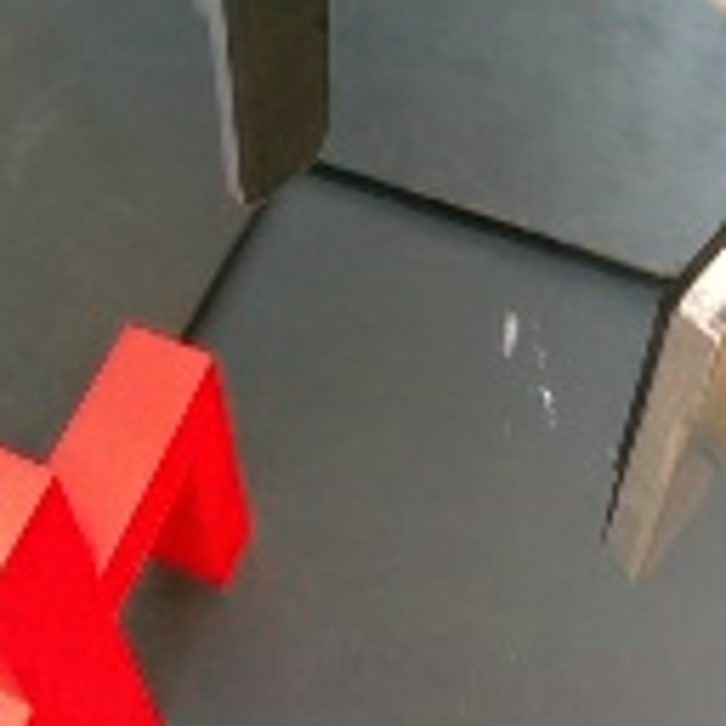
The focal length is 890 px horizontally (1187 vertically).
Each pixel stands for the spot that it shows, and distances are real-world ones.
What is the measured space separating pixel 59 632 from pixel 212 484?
0.075 meters

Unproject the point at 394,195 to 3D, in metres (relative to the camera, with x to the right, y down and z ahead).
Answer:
(0.014, -0.055, 0.406)

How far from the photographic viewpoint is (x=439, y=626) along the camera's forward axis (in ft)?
0.951

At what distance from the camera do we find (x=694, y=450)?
12.1 cm

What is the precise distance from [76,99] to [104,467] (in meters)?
0.145

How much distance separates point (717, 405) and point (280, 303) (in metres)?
0.273

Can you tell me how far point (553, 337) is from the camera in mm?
355

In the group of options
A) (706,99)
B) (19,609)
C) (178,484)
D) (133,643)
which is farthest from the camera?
(706,99)

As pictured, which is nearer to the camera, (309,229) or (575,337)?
(575,337)

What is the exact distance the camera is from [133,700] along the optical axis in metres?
0.256

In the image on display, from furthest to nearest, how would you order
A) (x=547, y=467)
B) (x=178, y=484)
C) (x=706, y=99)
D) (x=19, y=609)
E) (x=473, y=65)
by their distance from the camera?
(x=473, y=65) → (x=706, y=99) → (x=547, y=467) → (x=178, y=484) → (x=19, y=609)

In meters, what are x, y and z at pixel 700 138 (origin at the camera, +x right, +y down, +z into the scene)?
(0.132, -0.065, 0.353)

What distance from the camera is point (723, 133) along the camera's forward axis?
349 mm

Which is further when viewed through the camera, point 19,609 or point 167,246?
point 167,246

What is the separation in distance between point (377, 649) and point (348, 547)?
33mm

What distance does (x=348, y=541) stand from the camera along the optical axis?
310mm

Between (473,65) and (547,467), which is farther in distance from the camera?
(473,65)

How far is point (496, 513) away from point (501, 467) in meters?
0.016

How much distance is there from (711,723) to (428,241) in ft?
0.631

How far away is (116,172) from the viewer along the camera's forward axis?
1.160ft

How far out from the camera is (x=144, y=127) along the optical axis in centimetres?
36.7

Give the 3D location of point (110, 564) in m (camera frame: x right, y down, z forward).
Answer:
(-0.066, 0.040, 0.231)

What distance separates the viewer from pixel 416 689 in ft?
0.914
